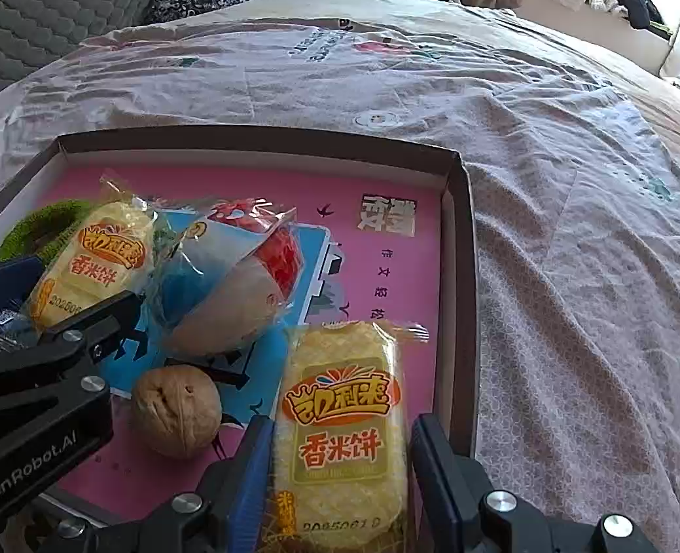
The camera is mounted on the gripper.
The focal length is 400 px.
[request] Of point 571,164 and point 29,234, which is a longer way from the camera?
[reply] Between point 571,164 and point 29,234, the greater distance from the camera belongs to point 571,164.
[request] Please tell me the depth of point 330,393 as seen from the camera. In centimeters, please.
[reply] Point 330,393 appears at a camera distance of 11.7 cm.
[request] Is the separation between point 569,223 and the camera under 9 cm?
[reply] No
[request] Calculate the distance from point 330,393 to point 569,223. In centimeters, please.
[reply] The real-world distance between point 330,393 and point 569,223 is approximately 19.9 cm.
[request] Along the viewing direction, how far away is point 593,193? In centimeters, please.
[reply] Seen from the camera, point 593,193 lies at a depth of 25.4 cm.
